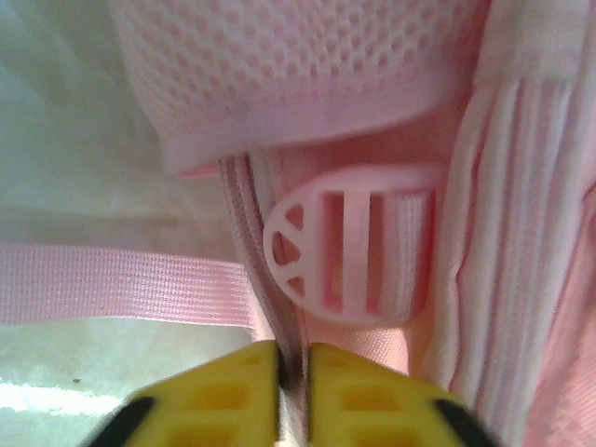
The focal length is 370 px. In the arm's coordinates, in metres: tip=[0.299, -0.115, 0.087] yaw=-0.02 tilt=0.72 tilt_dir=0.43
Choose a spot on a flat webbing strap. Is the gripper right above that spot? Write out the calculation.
Flat webbing strap: at (121, 284)
Where the gripper would land: (294, 360)
Error right in the image ≈ -0.025 m
Error up in the image ≈ 0.006 m
Image right, in the arm's axes = (cos(yaw), sin(yaw)) = (cos(-0.02), sin(-0.02)) = (1.000, -0.020)
Image up, in the arm's axes = (-sin(yaw), cos(yaw)) = (0.020, 1.000)
Move = error right × image right + error up × image up = -0.025 × (1.000, -0.020) + 0.006 × (0.020, 1.000) = (-0.025, 0.007) m
New position = tip + move = (0.299, -0.115) + (-0.025, 0.007) = (0.274, -0.108) m
Length of the move = √((-0.025)² + 0.007²) = 0.026 m
Lined up (within 0.02 m)? 0.026 ≥ 0.02, so no
